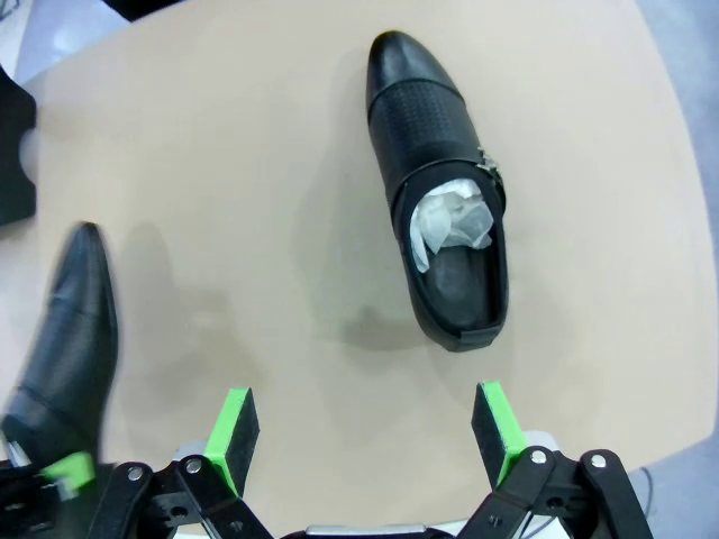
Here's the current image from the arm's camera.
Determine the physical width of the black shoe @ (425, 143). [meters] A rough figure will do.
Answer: 0.08 metres.
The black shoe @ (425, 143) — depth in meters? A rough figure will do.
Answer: 0.27 metres.
